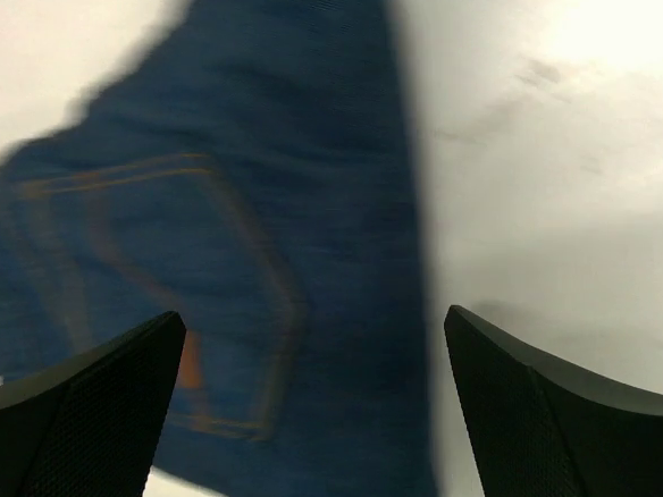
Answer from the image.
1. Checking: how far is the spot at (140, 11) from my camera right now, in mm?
Approximately 235 mm
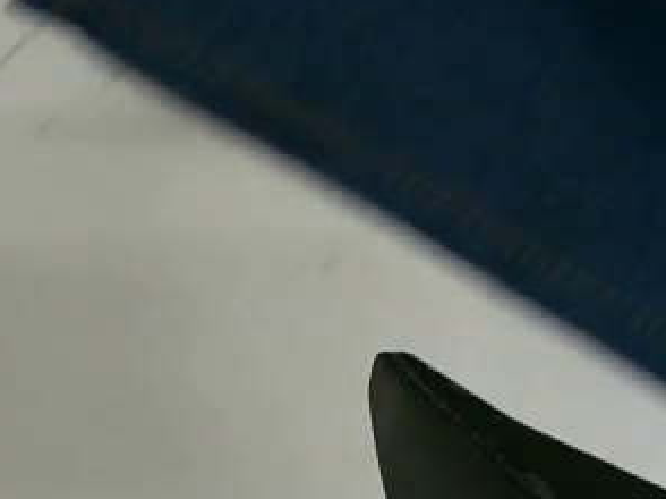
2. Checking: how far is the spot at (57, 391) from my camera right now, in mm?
Approximately 278 mm
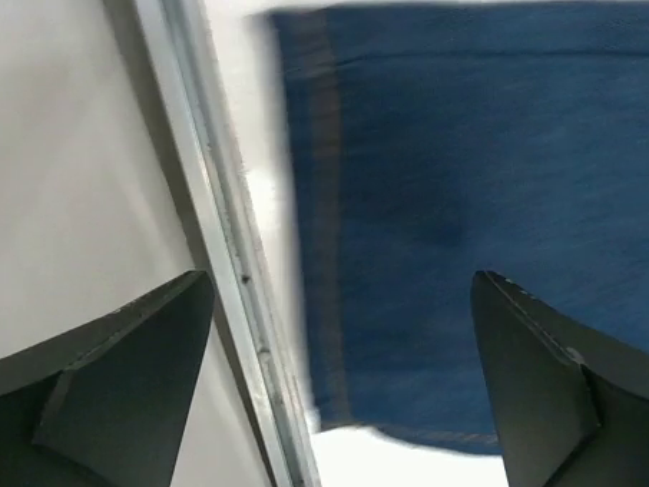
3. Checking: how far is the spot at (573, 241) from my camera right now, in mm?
Approximately 163 mm
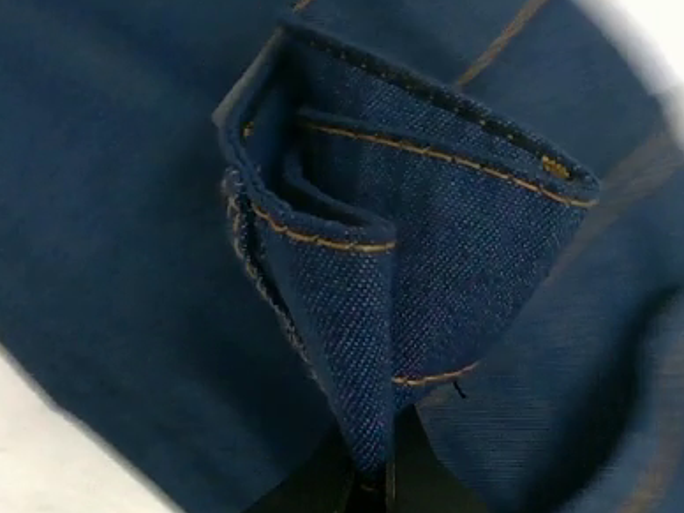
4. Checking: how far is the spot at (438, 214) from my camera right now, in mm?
Approximately 132 mm
